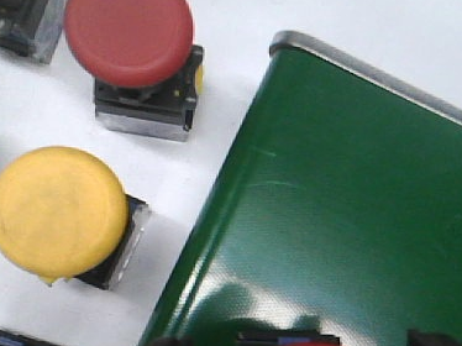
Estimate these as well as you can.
For the round yellow button at (x=58, y=213) to be centred across the width of the image, it must move to the right.
Along the image's vertical axis, the red button at (x=127, y=21) is displaced from the round yellow button at (x=58, y=213) in this direction: up.
The direction the red button at (x=127, y=21) must move sideways to be horizontally centred in the image is right.
